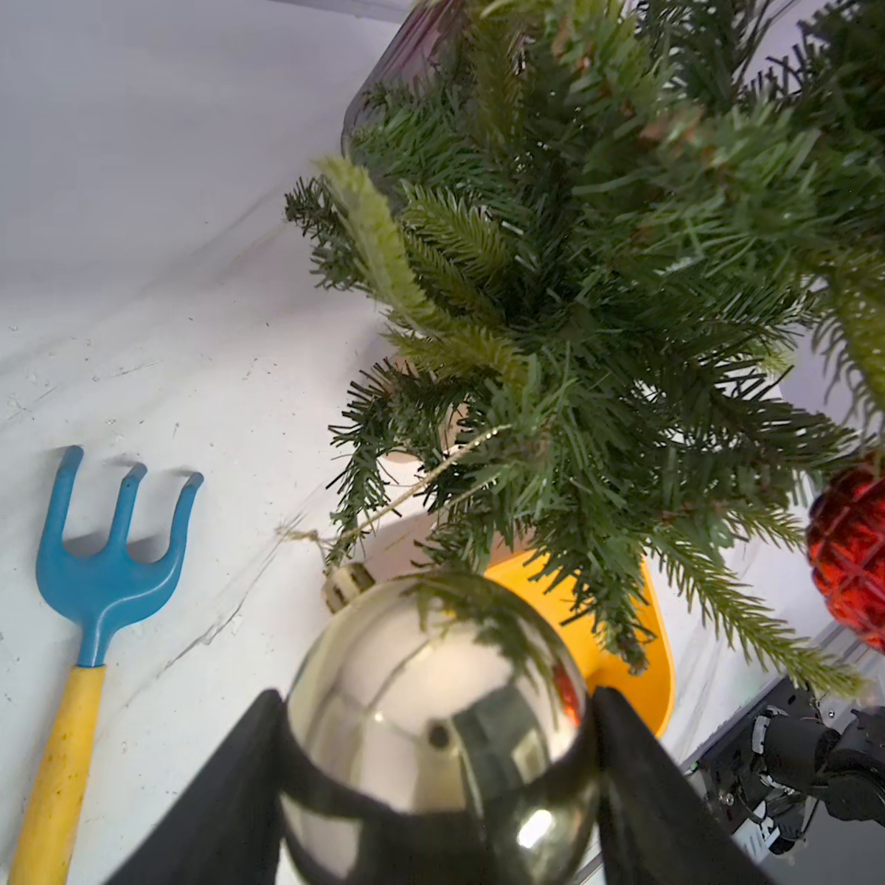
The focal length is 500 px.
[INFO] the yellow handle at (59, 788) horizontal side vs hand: left
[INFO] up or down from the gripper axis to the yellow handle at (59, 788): down
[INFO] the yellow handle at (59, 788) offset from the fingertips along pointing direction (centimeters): 8.7
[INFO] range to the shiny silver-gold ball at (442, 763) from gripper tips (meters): 0.027
